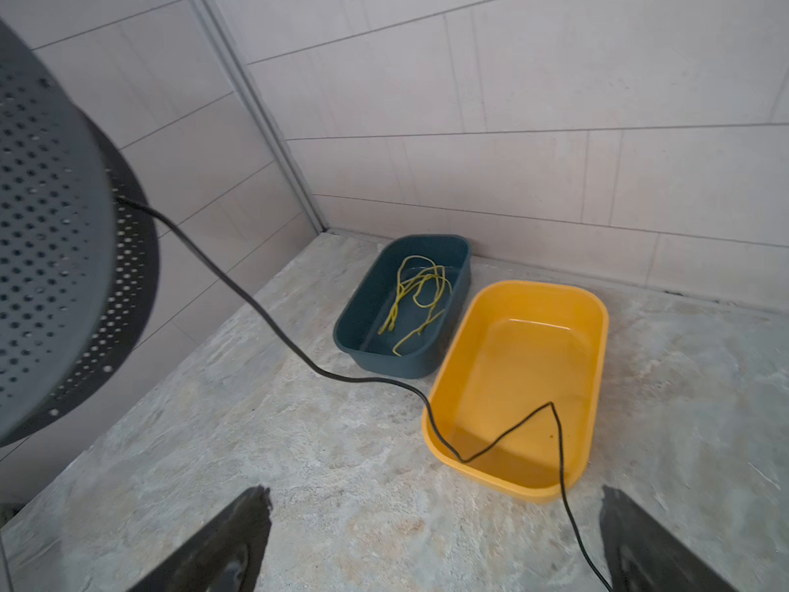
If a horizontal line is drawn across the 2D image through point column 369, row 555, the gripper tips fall above it.
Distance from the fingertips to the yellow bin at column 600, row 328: 34.0 centimetres.
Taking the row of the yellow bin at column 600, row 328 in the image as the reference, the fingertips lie below it.
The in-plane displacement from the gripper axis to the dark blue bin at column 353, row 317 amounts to 11.5 centimetres left and 14.4 centimetres down.
